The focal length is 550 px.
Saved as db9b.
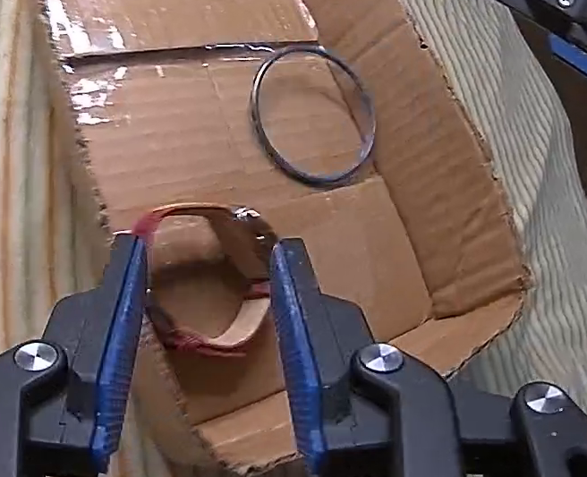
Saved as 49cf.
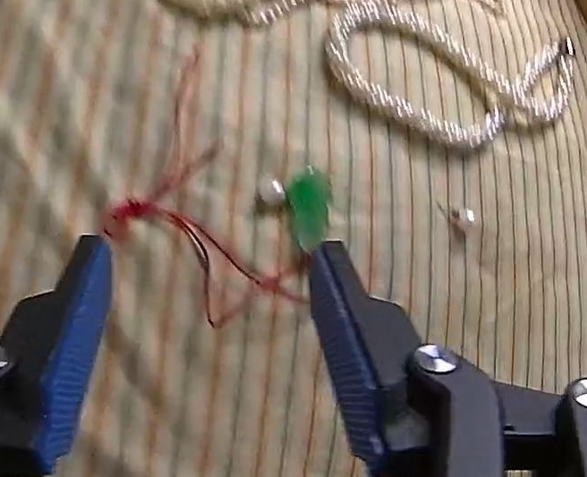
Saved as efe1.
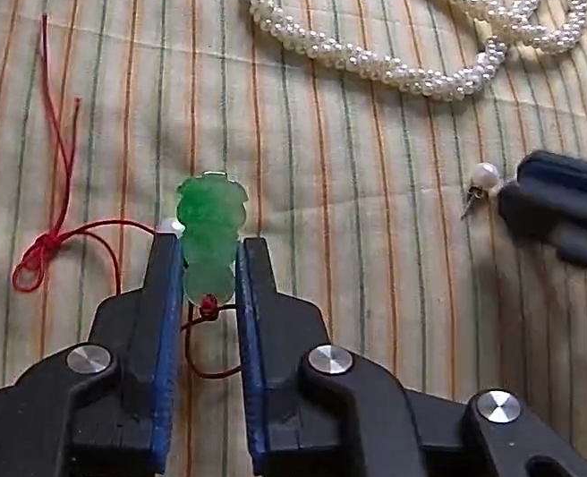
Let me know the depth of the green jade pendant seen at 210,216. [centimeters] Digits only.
12
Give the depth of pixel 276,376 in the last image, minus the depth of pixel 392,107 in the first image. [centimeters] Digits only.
-19
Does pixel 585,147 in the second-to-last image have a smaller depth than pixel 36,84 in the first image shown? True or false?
false
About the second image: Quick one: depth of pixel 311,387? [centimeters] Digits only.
19
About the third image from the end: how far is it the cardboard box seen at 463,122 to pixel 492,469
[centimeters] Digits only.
20
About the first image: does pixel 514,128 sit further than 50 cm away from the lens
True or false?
false
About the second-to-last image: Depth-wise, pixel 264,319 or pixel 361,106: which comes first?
pixel 264,319
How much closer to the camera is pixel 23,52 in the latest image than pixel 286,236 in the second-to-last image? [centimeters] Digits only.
6
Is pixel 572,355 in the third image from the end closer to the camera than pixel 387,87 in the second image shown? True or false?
false
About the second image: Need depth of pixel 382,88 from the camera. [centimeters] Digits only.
23
